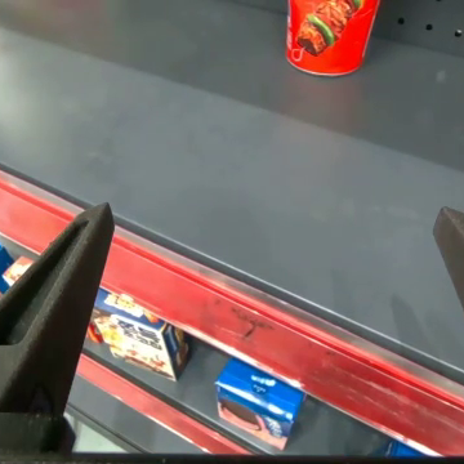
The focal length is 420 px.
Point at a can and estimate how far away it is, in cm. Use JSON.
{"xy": [330, 23], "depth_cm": 31.1}
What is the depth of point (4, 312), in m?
0.08
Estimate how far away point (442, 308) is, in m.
0.22
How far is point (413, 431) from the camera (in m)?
0.21
